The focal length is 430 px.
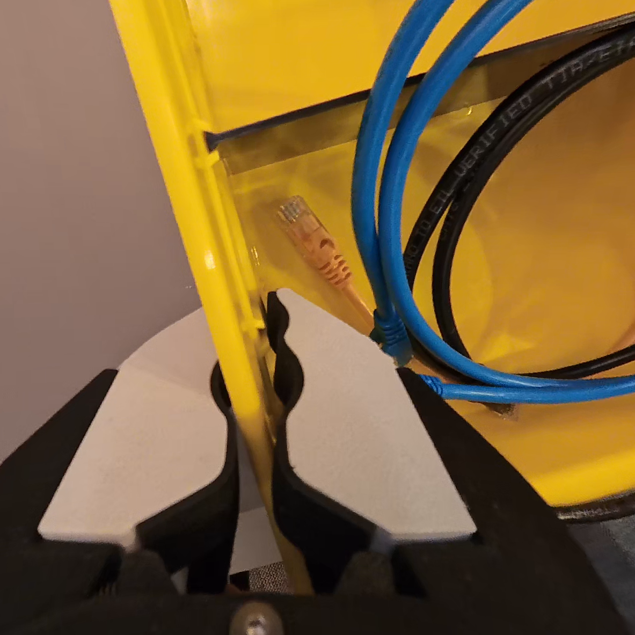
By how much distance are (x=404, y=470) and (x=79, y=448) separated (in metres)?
0.06

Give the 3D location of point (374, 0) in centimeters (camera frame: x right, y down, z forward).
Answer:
(1.8, -11.4, 16.4)

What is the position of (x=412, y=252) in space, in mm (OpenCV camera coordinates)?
(28, -20, 143)

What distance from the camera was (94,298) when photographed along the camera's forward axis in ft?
0.55

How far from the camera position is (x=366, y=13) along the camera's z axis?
0.16 m

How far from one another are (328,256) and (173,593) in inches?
5.25

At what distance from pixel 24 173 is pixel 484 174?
0.16 metres

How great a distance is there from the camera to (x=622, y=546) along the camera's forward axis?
249mm

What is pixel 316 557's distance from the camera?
7.2cm

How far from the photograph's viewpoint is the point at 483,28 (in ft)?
0.30

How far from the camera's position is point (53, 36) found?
5.78 inches

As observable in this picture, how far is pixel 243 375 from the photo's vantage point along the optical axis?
8.1 cm

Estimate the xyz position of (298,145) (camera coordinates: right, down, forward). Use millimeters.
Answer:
(-9, -64, 165)

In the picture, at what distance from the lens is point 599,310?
212 mm

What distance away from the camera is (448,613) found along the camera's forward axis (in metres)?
0.05
